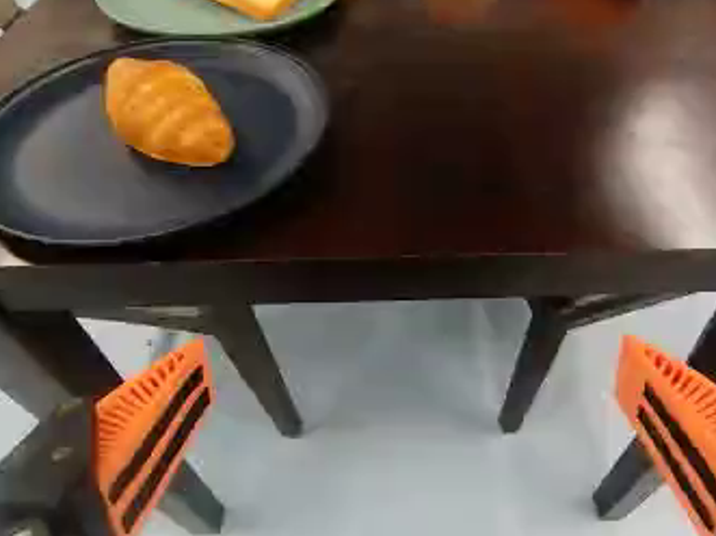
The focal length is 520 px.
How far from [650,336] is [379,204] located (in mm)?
877

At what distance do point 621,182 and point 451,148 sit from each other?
123 mm

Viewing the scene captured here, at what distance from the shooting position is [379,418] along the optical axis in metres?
0.934

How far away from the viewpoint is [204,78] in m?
0.434

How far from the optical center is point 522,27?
492 mm

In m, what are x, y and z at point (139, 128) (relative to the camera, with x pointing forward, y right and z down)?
(0.343, -0.137, -0.090)

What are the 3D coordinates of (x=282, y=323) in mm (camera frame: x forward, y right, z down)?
(1084, -150, 112)

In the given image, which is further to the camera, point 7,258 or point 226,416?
point 226,416

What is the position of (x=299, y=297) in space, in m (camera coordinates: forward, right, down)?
(0.336, -0.036, 0.018)

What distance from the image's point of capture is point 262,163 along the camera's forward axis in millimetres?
356

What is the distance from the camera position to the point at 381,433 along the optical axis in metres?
0.916

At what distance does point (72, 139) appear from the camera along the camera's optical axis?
0.390m

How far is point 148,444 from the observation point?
0.482 ft

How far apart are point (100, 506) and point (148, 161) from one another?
0.289 meters

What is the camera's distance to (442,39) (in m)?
0.480

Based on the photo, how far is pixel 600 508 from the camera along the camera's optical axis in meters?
0.798

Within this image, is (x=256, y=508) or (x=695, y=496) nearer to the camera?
(x=695, y=496)

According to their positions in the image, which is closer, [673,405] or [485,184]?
[673,405]

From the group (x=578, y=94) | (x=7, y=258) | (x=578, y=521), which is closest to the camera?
(x=7, y=258)

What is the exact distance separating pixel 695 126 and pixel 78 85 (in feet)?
1.596

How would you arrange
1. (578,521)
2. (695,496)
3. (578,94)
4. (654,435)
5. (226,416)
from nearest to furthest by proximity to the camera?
(695,496)
(654,435)
(578,94)
(578,521)
(226,416)

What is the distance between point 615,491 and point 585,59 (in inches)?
24.98
